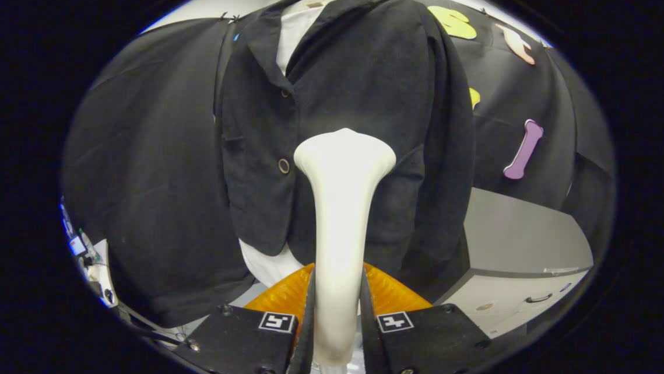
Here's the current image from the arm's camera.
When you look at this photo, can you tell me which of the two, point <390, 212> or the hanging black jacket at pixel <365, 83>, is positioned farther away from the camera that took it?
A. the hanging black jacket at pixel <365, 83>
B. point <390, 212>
B
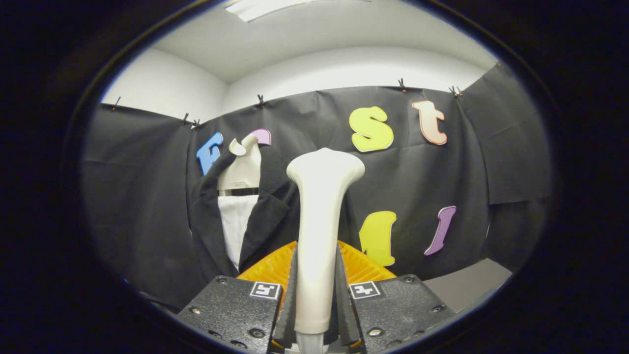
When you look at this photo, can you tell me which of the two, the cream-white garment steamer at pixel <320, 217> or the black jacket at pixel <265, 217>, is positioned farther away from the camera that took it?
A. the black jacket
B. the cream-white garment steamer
A
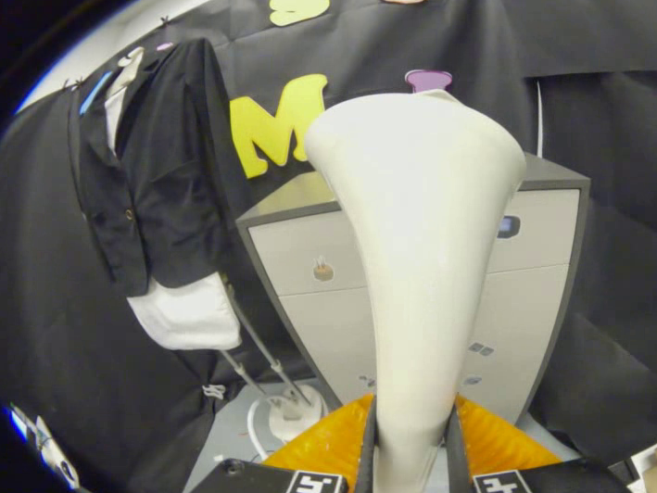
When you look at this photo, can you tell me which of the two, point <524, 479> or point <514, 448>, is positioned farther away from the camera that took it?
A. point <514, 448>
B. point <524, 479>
A
